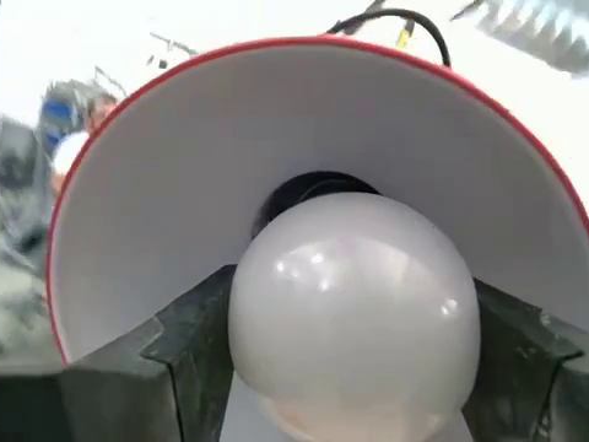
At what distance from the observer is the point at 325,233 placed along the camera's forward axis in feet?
0.275

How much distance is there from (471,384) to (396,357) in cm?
1.7

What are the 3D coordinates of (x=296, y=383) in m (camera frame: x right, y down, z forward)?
(0.000, 0.032, 0.079)

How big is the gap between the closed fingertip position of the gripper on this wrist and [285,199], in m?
0.035

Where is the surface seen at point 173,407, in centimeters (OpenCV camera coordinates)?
(-2.0, 3.0, 6.5)

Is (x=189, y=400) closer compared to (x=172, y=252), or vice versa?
(x=189, y=400)

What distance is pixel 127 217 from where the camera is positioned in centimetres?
11.7

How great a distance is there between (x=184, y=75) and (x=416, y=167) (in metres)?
0.064

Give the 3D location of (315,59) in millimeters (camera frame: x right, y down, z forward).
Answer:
(5, -38, 92)

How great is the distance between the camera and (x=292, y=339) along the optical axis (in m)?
0.078

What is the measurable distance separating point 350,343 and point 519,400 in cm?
3.0

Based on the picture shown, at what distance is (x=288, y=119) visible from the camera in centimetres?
10.7

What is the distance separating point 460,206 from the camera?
0.106 meters

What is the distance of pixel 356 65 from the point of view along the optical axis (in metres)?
0.091

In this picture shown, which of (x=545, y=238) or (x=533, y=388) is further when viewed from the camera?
(x=545, y=238)

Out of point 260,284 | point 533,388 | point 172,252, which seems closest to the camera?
point 533,388

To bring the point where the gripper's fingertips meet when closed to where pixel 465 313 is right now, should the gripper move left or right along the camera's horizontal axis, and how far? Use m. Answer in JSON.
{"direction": "right", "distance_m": 0.022}

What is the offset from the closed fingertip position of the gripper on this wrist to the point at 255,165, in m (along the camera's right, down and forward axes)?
(-0.023, -0.035, 0.009)

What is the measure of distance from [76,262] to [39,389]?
0.288 feet

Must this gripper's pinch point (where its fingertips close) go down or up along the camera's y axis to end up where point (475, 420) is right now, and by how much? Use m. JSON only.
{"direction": "down", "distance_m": 0.023}

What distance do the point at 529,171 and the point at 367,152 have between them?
0.040 meters

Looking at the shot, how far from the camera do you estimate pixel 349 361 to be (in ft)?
0.251

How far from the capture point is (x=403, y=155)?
106 mm

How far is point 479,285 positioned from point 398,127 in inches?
1.69

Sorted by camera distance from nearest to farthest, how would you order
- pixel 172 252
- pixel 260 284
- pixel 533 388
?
pixel 533 388 → pixel 260 284 → pixel 172 252

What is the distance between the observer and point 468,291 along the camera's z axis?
0.260ft

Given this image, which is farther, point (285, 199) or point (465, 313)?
point (285, 199)
